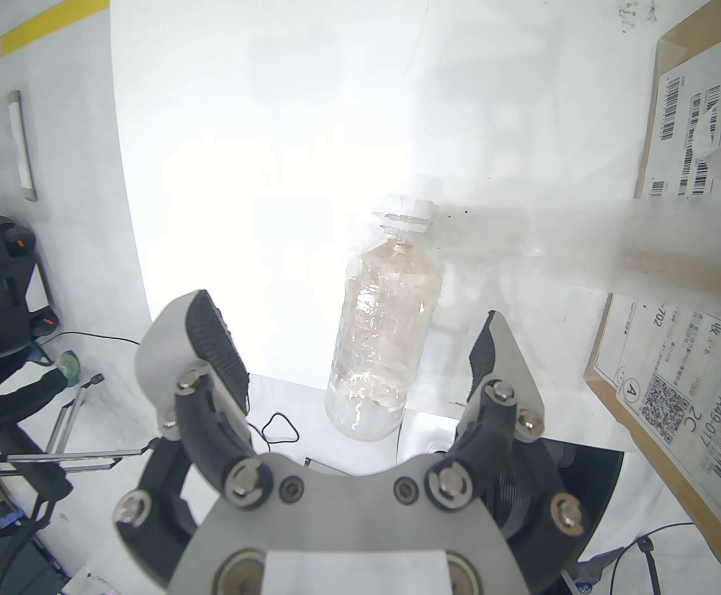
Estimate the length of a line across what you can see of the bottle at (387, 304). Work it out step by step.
Real span: about 17.5 cm
Edge pixels: (358, 439), (411, 198)
Apparent span = sqrt((411 - 358)^2 + (439 - 198)^2) = 247 px
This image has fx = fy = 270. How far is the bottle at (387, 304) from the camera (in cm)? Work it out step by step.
Depth = focal length * real span / apparent span = 270 * 17.5 / 247 = 19.1 cm
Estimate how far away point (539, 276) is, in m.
0.194
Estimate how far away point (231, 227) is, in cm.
24.4
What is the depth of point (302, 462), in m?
1.225
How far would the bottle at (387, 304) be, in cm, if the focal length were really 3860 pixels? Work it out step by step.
Depth = focal length * real span / apparent span = 3860 * 17.5 / 247 = 273.5 cm
